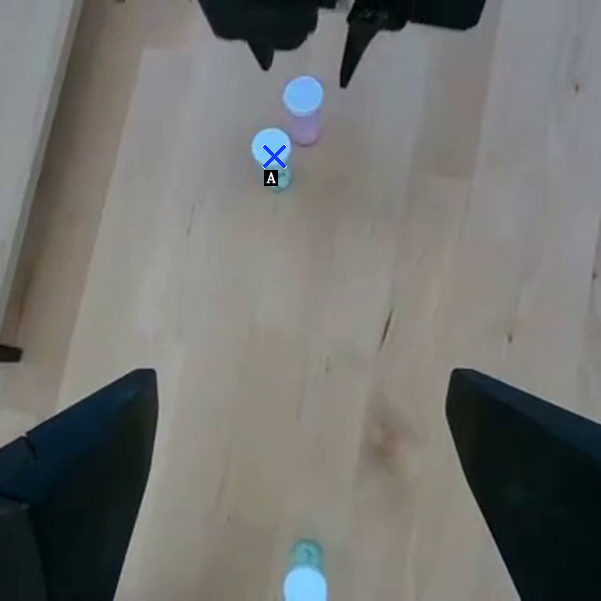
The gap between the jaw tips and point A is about 28.7 centimeters.
